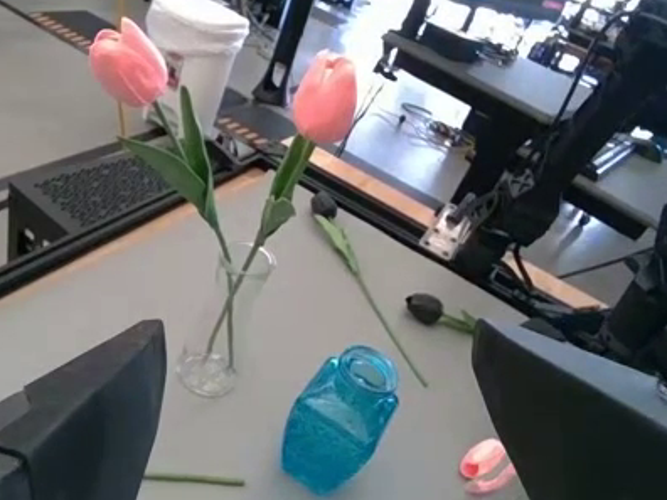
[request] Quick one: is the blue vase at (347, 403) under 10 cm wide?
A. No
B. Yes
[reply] B.
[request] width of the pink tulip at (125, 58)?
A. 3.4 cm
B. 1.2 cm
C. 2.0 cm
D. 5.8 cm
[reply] A.
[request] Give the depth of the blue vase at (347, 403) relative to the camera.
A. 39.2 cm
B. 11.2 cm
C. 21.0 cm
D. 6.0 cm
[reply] A.
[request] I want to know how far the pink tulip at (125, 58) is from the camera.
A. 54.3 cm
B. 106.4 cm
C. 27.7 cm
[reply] C.
